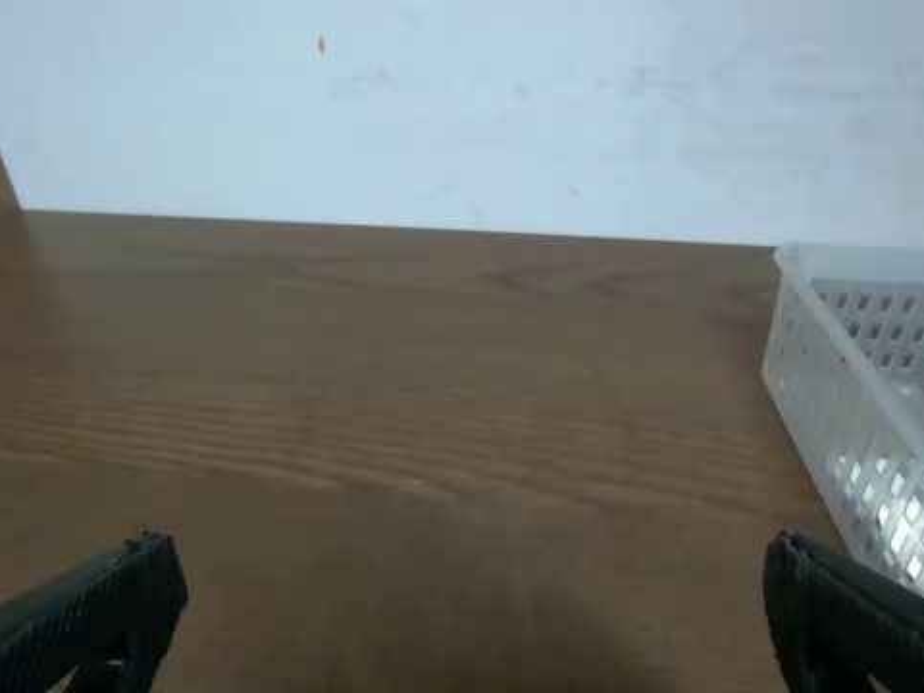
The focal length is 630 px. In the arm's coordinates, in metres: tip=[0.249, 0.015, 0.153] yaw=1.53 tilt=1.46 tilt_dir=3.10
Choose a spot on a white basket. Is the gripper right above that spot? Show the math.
White basket: at (923, 443)
Where the gripper would land: below the picture
Gap right in the picture: about 0.178 m
Gap up in the picture: about 0.121 m
Picture right, in the arm's axes = (cos(yaw), sin(yaw)) = (cos(1.53), sin(1.53)) = (0.041, 0.999)
Picture up, in the arm's axes = (-sin(yaw), cos(yaw)) = (-0.999, 0.041)
Move = gap right * picture right + gap up * picture up = 0.178 * (0.041, 0.999) + 0.121 * (-0.999, 0.041) = (-0.114, 0.183) m
Goal = tip + move = (0.249, 0.015) + (-0.114, 0.183) = (0.135, 0.198) m
Distance to move = sqrt((-0.114)^2 + 0.183^2) = 0.216 m
Lined up (within 0.02 m)? 0.216 >= 0.02, so no
